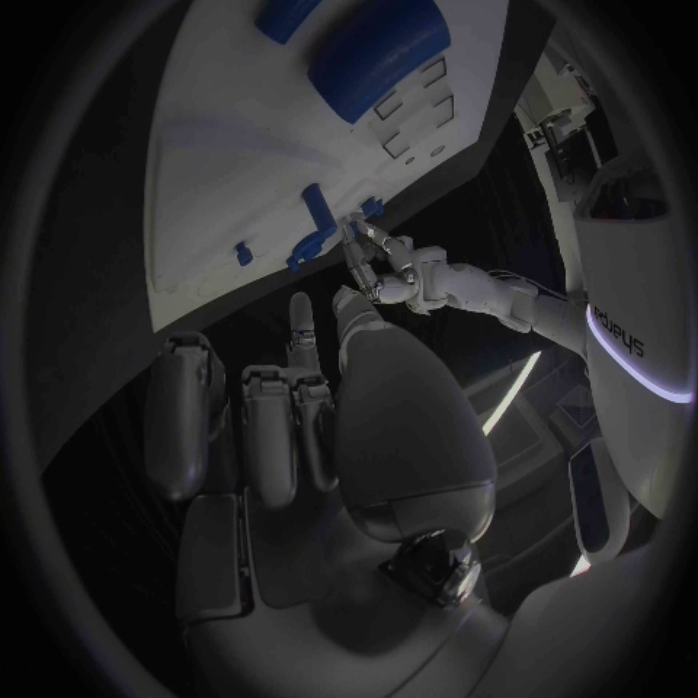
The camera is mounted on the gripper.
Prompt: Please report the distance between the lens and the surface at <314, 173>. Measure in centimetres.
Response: 13.3 cm.

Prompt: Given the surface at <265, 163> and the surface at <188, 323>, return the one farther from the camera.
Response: The surface at <188, 323>.

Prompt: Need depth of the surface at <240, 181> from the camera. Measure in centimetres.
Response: 9.3 cm.

